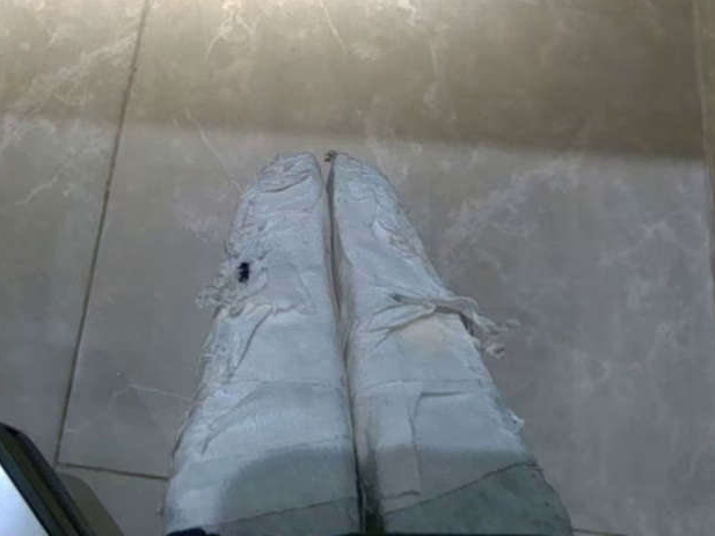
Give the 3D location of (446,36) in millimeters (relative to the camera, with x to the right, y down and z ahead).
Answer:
(85, -231, 755)

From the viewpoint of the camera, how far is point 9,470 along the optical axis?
16.29 inches

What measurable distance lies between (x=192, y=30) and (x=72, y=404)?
38.9 centimetres

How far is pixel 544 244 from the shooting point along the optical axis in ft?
2.289

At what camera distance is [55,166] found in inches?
27.54

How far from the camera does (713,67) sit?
2.401 ft

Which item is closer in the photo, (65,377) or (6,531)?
(6,531)

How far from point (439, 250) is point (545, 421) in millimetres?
168

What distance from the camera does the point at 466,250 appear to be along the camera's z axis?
2.273 ft

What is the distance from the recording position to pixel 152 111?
720mm

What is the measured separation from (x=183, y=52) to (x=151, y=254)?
0.709 feet

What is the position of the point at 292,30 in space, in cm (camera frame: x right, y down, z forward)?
(-6.9, -24.2, 75.1)

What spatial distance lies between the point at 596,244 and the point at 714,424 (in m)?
0.171

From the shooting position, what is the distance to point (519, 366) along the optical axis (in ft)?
2.182

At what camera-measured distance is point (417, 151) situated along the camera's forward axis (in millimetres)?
719

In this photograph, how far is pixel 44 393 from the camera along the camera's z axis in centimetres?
63.8

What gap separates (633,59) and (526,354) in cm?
31.4

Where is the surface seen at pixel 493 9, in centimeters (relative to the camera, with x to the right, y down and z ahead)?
(13.3, -26.0, 76.6)

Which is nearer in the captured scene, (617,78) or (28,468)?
(28,468)

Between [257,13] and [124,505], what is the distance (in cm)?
49.0

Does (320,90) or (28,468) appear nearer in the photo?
(28,468)
